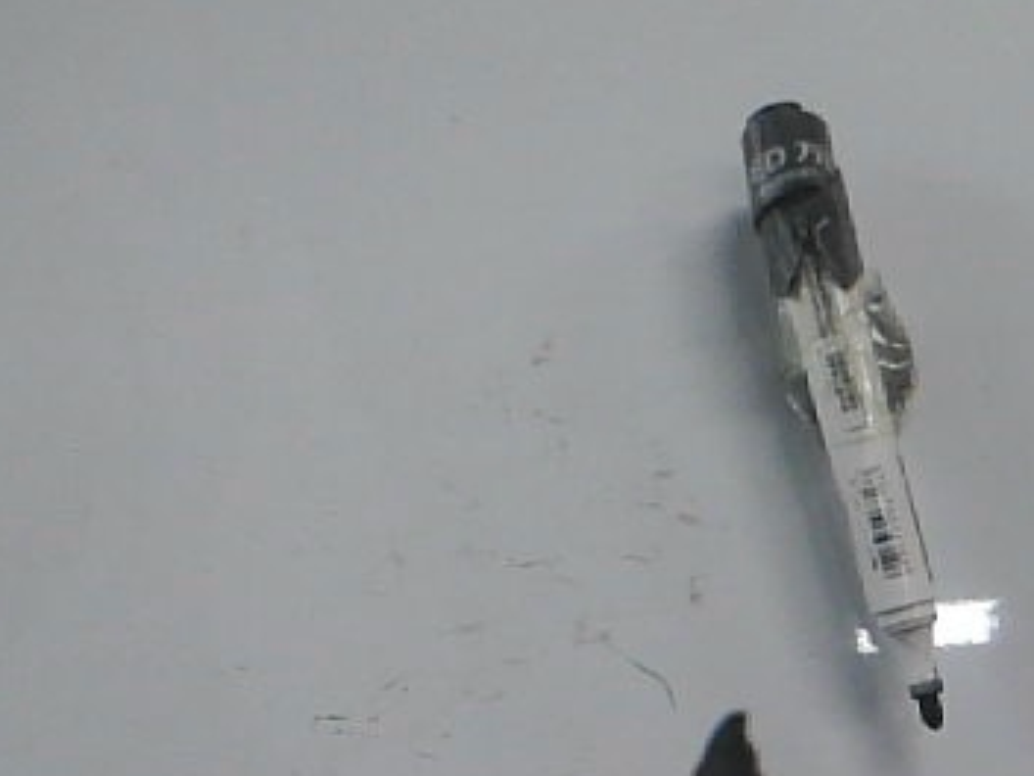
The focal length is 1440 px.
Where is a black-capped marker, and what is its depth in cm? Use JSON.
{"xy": [844, 412], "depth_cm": 30.9}
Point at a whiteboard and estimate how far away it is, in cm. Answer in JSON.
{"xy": [195, 292], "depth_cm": 35.1}
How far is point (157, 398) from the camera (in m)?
0.348
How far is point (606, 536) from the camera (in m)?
0.334
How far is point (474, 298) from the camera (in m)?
0.346
